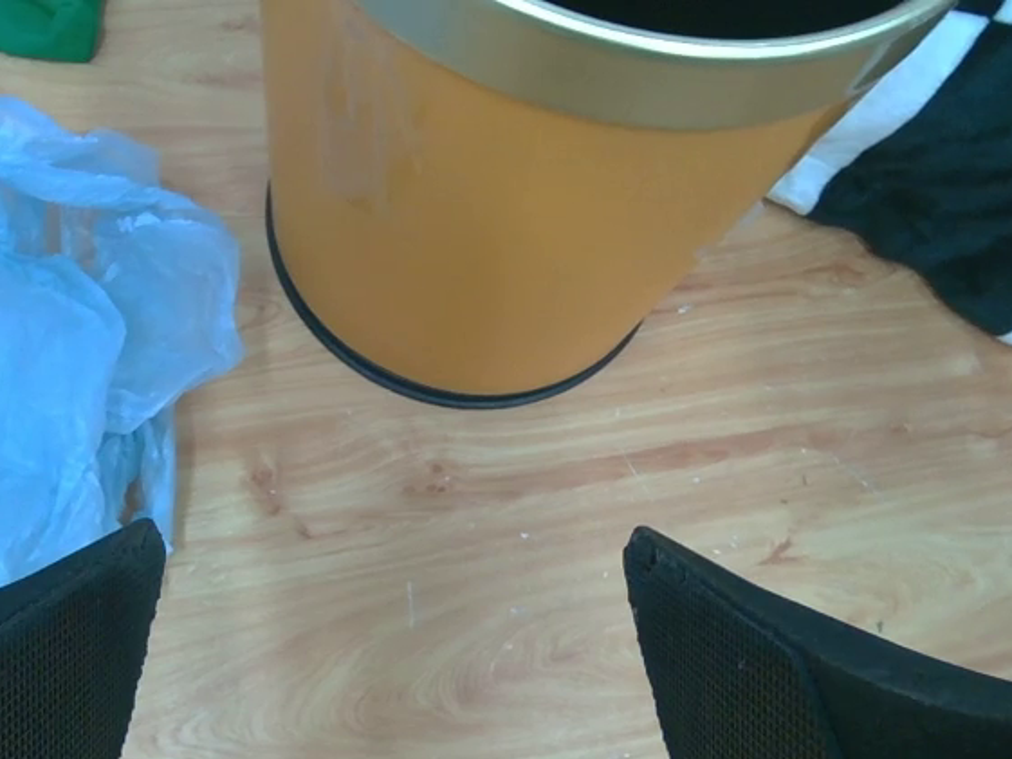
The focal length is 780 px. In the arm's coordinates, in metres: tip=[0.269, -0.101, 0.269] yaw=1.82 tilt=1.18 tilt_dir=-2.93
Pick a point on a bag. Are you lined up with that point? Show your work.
Bag: pixel (20, 325)
Where the gripper would land if lowered straight down: (346, 627)
Offset right in the image ≈ -0.139 m
Offset up in the image ≈ 0.109 m
Image right, in the arm's axes = (cos(yaw), sin(yaw)) = (cos(1.82), sin(1.82)) = (-0.247, 0.969)
Image up, in the arm's axes = (-sin(yaw), cos(yaw)) = (-0.969, -0.247)
Move = offset right * image right + offset up * image up = -0.139 * (-0.247, 0.969) + 0.109 * (-0.969, -0.247) = (-0.071, -0.162) m
Goal = tip + move = (0.269, -0.101) + (-0.071, -0.162) = (0.198, -0.263) m
Distance to move = sqrt((-0.071)^2 + (-0.162)^2) = 0.177 m
Lined up (within 0.02 m)? 0.177 >= 0.02, so no
